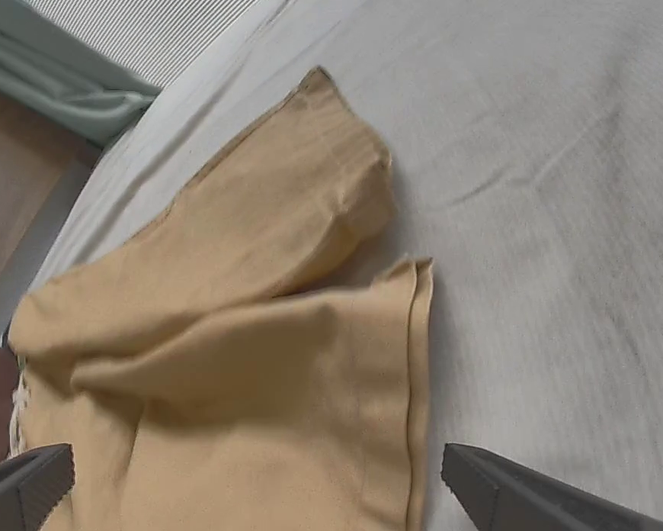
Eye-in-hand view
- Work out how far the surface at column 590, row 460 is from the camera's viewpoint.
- roughly 90 mm
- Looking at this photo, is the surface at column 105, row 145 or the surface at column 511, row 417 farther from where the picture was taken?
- the surface at column 105, row 145
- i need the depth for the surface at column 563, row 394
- roughly 103 mm
